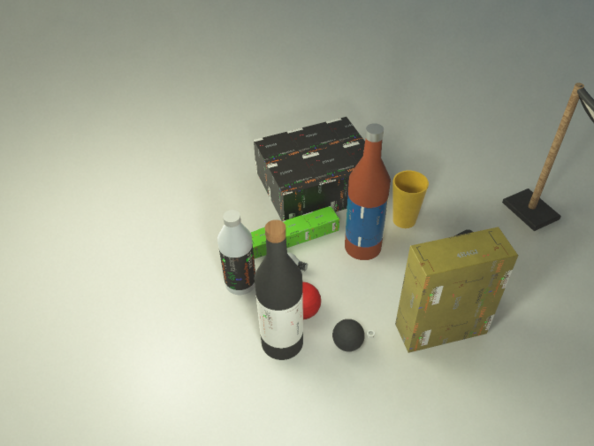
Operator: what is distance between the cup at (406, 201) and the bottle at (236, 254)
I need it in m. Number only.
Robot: 0.37
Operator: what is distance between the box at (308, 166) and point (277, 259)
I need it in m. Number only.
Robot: 0.42
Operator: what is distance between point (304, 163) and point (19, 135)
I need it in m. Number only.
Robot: 0.77
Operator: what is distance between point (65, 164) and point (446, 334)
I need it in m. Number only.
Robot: 0.97
